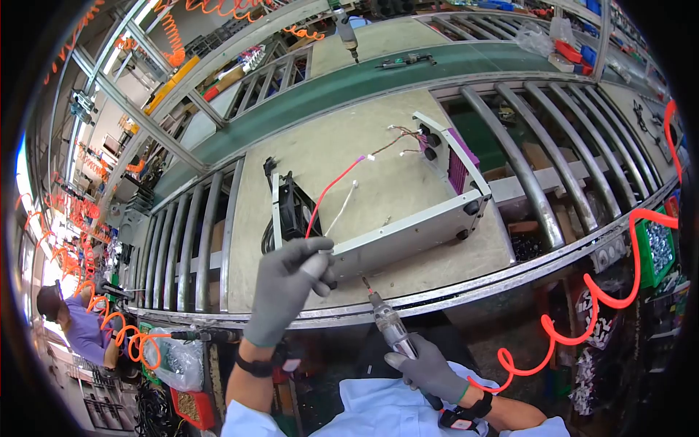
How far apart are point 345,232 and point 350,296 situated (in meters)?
0.140

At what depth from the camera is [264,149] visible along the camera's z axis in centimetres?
73.7

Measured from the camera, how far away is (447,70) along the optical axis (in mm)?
649

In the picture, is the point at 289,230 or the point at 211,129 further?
the point at 211,129

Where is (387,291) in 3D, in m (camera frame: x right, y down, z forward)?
(0.062, 0.133, 0.421)

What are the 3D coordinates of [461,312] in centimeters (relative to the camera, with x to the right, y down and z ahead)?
(53.3, 44.9, 97.6)

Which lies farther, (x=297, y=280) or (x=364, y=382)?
(x=364, y=382)

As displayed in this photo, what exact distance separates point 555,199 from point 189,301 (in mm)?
1705

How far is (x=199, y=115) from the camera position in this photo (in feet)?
4.425

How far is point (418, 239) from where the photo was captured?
1.338ft

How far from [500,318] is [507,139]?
0.939m

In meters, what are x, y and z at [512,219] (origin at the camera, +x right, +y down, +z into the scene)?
(0.727, -0.014, 0.854)

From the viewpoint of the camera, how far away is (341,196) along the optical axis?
0.549 meters

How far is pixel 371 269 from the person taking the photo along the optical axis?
44.0 cm

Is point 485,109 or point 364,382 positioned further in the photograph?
point 485,109

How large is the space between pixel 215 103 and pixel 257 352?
5.730 feet

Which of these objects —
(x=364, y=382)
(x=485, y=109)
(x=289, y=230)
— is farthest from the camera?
(x=485, y=109)

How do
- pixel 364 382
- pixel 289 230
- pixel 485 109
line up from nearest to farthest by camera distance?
pixel 289 230 → pixel 364 382 → pixel 485 109

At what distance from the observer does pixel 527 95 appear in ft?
4.049

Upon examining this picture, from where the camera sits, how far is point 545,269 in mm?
326

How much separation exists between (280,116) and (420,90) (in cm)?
60.0

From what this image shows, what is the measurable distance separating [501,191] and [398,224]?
0.555 metres

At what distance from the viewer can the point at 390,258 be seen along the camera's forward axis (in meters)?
0.428
